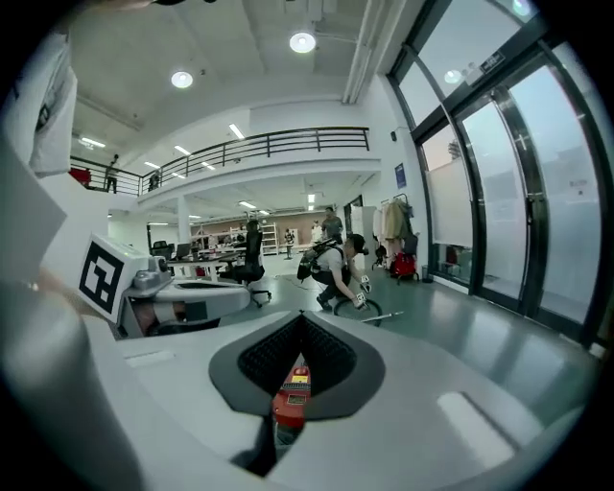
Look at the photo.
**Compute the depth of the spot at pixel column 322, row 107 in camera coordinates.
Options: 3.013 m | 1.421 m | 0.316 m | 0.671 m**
3.013 m

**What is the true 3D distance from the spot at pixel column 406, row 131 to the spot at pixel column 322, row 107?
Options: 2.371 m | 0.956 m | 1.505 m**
2.371 m

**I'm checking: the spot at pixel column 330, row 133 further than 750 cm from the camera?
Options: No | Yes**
No

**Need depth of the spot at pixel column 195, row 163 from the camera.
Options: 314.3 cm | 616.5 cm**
314.3 cm

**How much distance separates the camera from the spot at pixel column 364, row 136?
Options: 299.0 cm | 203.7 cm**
299.0 cm

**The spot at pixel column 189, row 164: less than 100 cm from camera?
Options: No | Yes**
No

